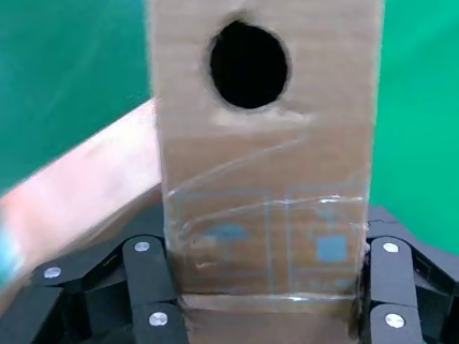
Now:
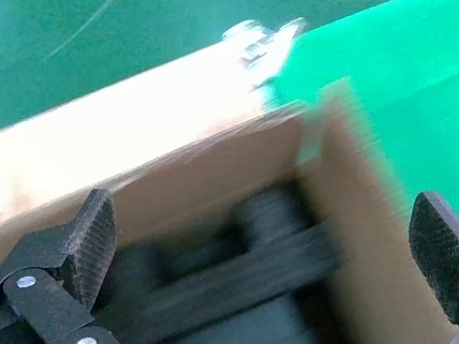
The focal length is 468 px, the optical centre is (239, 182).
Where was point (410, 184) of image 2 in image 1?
hidden
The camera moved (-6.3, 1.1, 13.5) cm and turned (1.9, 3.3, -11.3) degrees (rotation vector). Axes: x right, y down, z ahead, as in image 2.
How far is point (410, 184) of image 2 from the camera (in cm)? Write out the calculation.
Same point in image 1: hidden, so can't triangulate
Depth by eye ≈ 40.8 cm
